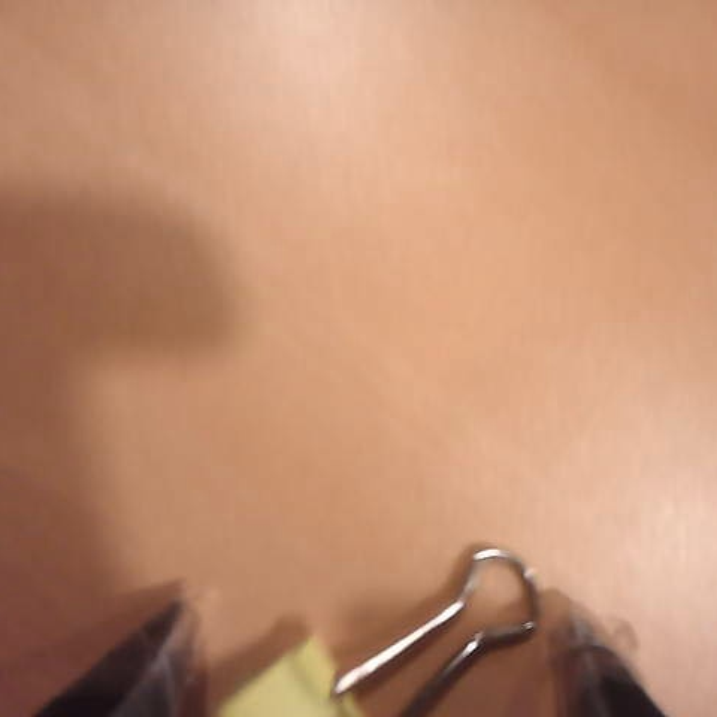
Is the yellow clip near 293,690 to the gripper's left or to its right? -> left
